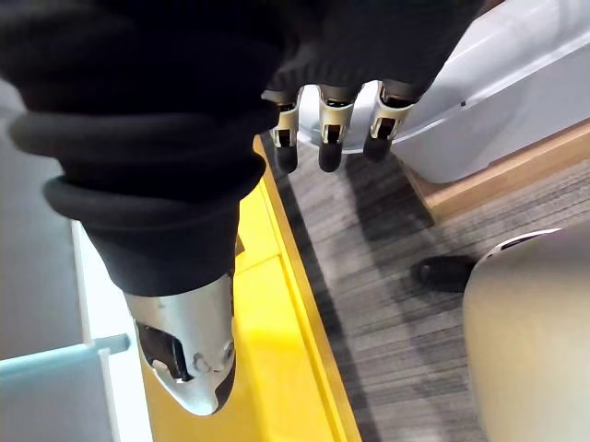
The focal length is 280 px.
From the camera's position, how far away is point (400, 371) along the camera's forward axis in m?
0.570

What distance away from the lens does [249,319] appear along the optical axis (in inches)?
20.39

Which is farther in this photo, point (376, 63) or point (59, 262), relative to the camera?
point (59, 262)

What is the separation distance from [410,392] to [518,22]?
606mm

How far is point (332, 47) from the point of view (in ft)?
0.201

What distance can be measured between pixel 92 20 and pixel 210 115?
0.019 meters

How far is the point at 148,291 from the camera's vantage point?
63 mm

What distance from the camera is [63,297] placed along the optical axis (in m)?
0.817

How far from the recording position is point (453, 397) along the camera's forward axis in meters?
0.519

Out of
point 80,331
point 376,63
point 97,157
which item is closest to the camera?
point 97,157

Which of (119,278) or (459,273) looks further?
(459,273)

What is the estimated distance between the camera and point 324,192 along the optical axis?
2.320ft

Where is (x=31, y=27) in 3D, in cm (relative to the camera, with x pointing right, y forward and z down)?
(-3.3, 3.5, -2.6)

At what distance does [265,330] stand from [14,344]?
2.248 ft

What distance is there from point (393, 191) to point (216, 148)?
2.037 feet

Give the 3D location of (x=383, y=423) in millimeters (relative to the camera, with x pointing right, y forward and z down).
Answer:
(197, 575, 400)

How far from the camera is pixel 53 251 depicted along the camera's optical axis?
2.761 ft

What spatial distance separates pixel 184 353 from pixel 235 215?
0.039 meters

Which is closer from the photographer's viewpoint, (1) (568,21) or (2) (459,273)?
(1) (568,21)

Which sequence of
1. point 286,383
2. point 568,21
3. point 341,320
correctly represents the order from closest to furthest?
point 568,21 < point 286,383 < point 341,320

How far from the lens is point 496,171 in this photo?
378mm

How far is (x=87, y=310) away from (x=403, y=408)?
896 millimetres

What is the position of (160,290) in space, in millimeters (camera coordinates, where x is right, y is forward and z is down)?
(-29, 63, 14)
